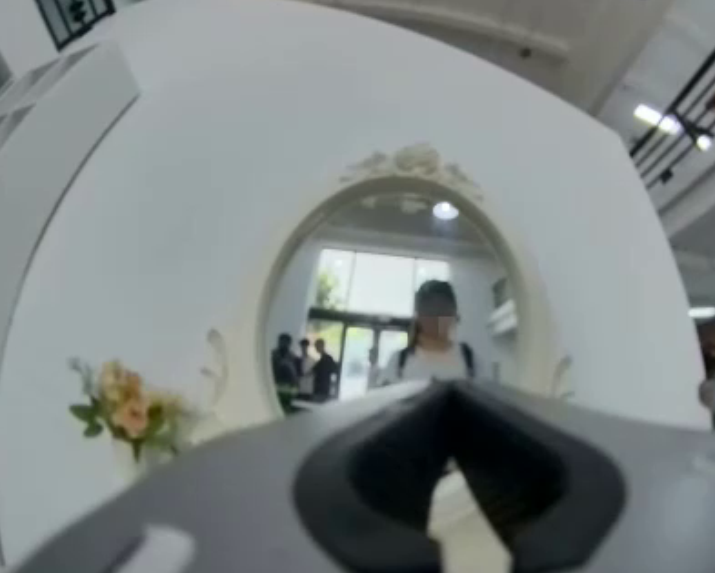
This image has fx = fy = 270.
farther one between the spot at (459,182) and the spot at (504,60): the spot at (504,60)
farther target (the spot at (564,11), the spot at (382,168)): the spot at (564,11)
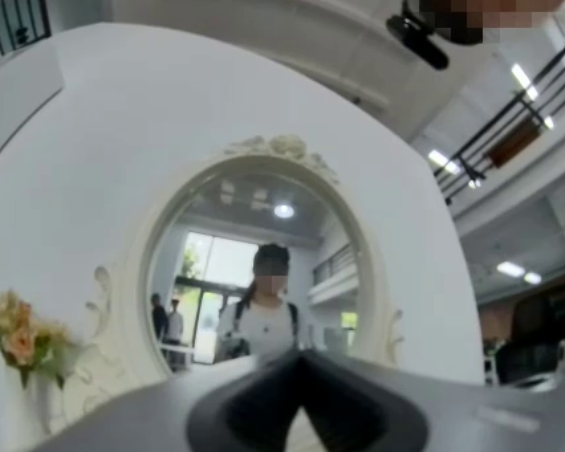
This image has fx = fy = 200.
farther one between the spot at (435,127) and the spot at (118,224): the spot at (435,127)
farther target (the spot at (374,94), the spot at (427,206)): the spot at (374,94)
